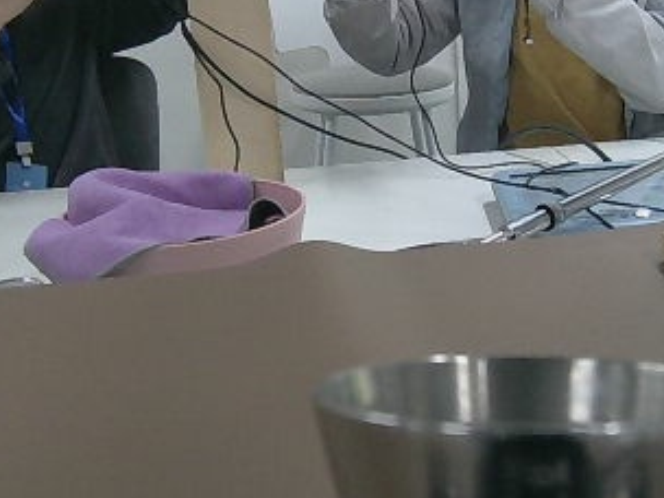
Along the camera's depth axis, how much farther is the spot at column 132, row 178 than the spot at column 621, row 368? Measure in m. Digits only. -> 0.610
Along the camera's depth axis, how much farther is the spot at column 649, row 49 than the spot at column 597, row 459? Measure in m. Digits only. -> 1.088
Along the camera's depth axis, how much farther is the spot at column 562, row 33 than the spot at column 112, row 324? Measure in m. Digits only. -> 0.688
